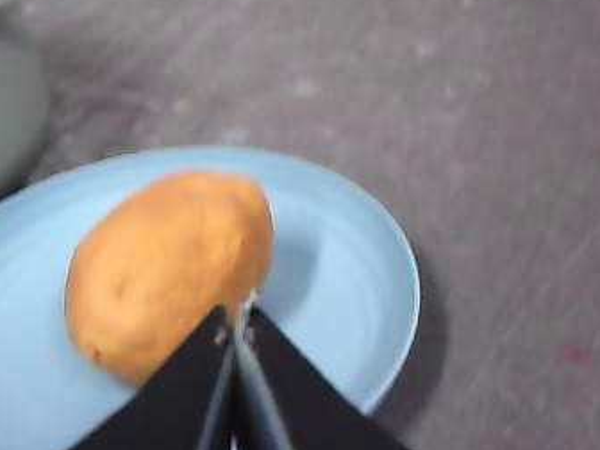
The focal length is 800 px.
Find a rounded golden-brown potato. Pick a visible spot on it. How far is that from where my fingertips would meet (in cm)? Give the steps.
Where the fingertips would meet: at (235, 325), depth ≈ 13.4 cm
Rounded golden-brown potato: at (183, 245), depth ≈ 27.7 cm
Forward = object depth - fingertip depth = 27.7 - 13.4 = 14.3 cm
Right of the fingertips ≈ -1.8 cm
Down from the fingertips ≈ 0.0 cm
Total distance = sqrt(forward^2 + right^2 + down^2) = sqrt(14.3^2 + (-1.8)^2 + 0.0^2) = 14.4 cm
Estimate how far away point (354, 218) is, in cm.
34.2
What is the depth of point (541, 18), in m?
0.527
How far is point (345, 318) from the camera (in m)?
0.310
